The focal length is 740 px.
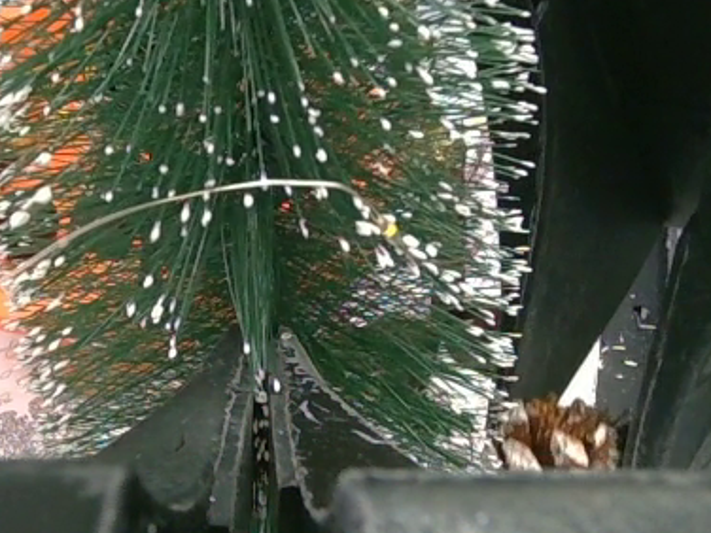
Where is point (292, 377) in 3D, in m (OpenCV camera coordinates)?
(-0.010, 0.017, 0.116)

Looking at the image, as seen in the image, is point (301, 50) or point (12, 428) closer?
point (301, 50)

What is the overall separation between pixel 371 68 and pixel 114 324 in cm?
6.1

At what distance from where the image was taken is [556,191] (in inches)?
6.61

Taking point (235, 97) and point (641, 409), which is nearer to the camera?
point (235, 97)

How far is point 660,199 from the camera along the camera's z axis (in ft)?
0.61

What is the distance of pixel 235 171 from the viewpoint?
0.12 metres

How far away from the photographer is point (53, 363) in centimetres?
12.3

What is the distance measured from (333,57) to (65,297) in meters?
0.06

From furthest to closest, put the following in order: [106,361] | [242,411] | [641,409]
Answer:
[641,409] > [106,361] > [242,411]

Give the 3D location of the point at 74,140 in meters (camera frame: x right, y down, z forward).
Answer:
(-0.045, -0.020, 0.113)

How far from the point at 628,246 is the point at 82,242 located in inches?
5.16

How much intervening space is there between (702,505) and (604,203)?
150mm

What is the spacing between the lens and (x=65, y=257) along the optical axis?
0.12 meters

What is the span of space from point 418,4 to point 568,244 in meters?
0.07

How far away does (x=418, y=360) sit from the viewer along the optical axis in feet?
0.47

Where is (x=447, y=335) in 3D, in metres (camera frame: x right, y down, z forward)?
(0.017, 0.013, 0.144)

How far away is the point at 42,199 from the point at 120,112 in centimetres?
1.9

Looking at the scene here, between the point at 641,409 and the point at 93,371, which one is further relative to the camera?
the point at 641,409

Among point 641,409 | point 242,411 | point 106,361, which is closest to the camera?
point 242,411

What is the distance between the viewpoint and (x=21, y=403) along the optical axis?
1.389 ft

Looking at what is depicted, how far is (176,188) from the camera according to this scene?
0.12 metres

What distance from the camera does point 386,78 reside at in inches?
4.90
